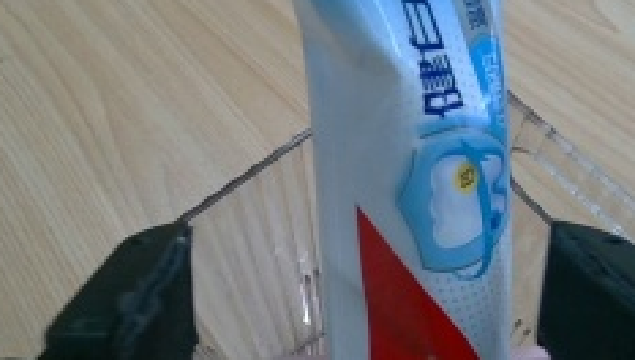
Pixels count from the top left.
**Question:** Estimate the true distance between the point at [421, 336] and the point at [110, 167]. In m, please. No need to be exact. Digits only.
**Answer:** 0.20

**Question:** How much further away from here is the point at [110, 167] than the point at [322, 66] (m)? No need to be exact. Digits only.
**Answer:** 0.16

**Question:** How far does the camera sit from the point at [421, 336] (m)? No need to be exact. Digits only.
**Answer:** 0.12

